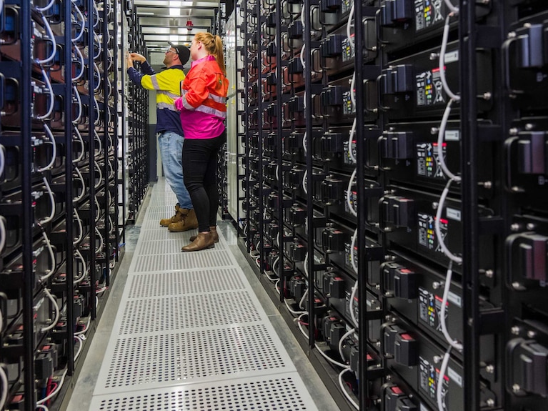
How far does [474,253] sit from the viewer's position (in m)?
1.22

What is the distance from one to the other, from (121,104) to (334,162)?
11.2ft

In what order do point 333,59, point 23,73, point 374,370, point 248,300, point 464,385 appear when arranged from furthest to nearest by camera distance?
point 248,300 > point 333,59 > point 374,370 > point 23,73 > point 464,385

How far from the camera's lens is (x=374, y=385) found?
2.20 m

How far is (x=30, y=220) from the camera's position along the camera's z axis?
1.77m

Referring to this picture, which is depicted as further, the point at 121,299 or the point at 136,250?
the point at 136,250

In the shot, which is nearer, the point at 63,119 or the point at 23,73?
the point at 23,73

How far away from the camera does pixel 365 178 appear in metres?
2.20

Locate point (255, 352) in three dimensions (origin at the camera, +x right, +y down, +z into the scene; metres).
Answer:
(-0.10, 0.82, 2.87)

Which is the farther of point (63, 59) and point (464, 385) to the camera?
point (63, 59)

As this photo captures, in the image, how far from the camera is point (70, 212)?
97.7 inches

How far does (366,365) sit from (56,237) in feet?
5.24

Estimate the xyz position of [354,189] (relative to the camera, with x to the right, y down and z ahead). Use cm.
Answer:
(36, -7, 234)

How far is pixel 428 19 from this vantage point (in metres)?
1.61

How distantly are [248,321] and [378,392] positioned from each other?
1.33m

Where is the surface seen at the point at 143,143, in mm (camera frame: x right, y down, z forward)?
(-2599, -1243, 10383)

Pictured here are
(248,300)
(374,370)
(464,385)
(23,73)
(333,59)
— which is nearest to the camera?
(464,385)

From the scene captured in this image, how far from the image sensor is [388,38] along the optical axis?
188 centimetres

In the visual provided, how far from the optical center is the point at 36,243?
7.94ft

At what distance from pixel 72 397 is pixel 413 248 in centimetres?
170

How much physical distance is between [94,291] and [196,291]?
39.5 inches

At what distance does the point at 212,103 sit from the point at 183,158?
0.62 meters

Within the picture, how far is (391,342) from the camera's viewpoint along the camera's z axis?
188cm
